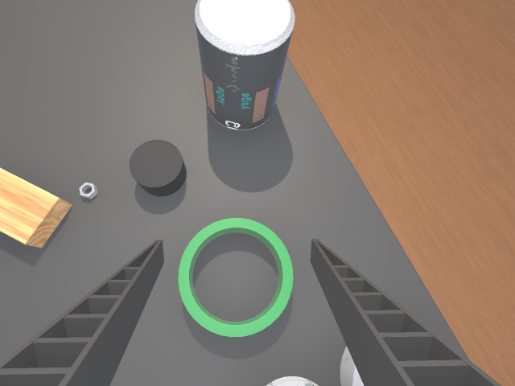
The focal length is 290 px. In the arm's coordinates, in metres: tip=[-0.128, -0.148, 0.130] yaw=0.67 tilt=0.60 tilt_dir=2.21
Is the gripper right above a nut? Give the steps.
Nut: pixel (85, 187)
Where the gripper would land if it went straight down: (234, 267)
Gap right in the image ~ -0.140 m
Gap up in the image ~ 0.074 m
Image right, in the arm's axes = (cos(yaw), sin(yaw)) = (cos(0.67), sin(0.67)) = (0.784, 0.621)
Image up, in the arm's axes = (-sin(yaw), cos(yaw)) = (-0.621, 0.784)
Move = gap right * image right + gap up * image up = -0.140 * (0.784, 0.621) + 0.074 * (-0.621, 0.784) = (-0.156, -0.029) m
Target = tip + move = (-0.128, -0.148) + (-0.156, -0.029) = (-0.284, -0.177) m
Distance to move = sqrt((-0.156)**2 + (-0.029)**2) = 0.159 m
Lined up (within 0.02 m)? 0.159 >= 0.02, so no
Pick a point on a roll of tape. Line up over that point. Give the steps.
Roll of tape: pixel (280, 290)
Where the gripper would land if it went straight down: (234, 267)
Gap right in the image ~ 0.036 m
Gap up in the image ~ -0.020 m
Image right, in the arm's axes = (cos(yaw), sin(yaw)) = (cos(0.67), sin(0.67)) = (0.784, 0.621)
Image up, in the arm's axes = (-sin(yaw), cos(yaw)) = (-0.621, 0.784)
Move = gap right * image right + gap up * image up = 0.036 * (0.784, 0.621) + (-0.020) * (-0.621, 0.784) = (0.041, 0.007) m
Target = tip + move = (-0.128, -0.148) + (0.041, 0.007) = (-0.087, -0.141) m
Distance to move = sqrt(0.041**2 + 0.007**2) = 0.042 m
Already lined up (within 0.02 m)? 0.042 >= 0.02, so no
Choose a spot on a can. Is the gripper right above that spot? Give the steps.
Can: pixel (243, 57)
Where the gripper would land if it went straight down: (234, 267)
Gap right in the image ~ 0.004 m
Gap up in the image ~ 0.137 m
Image right, in the arm's axes = (cos(yaw), sin(yaw)) = (cos(0.67), sin(0.67)) = (0.784, 0.621)
Image up, in the arm's axes = (-sin(yaw), cos(yaw)) = (-0.621, 0.784)
Move = gap right * image right + gap up * image up = 0.004 * (0.784, 0.621) + 0.137 * (-0.621, 0.784) = (-0.082, 0.110) m
Target = tip + move = (-0.128, -0.148) + (-0.082, 0.110) = (-0.210, -0.038) m
Distance to move = sqrt((-0.082)**2 + 0.110**2) = 0.137 m
Lined up (within 0.02 m)? 0.137 >= 0.02, so no
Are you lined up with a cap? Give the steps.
Cap: pixel (158, 167)
Where the gripper would land if it went straight down: (234, 267)
Gap right in the image ~ -0.068 m
Gap up in the image ~ 0.085 m
Image right, in the arm's axes = (cos(yaw), sin(yaw)) = (cos(0.67), sin(0.67)) = (0.784, 0.621)
Image up, in the arm's axes = (-sin(yaw), cos(yaw)) = (-0.621, 0.784)
Move = gap right * image right + gap up * image up = -0.068 * (0.784, 0.621) + 0.085 * (-0.621, 0.784) = (-0.106, 0.024) m
Target = tip + move = (-0.128, -0.148) + (-0.106, 0.024) = (-0.234, -0.124) m
Distance to move = sqrt((-0.106)**2 + 0.024**2) = 0.109 m
Lined up (within 0.02 m)? 0.109 >= 0.02, so no
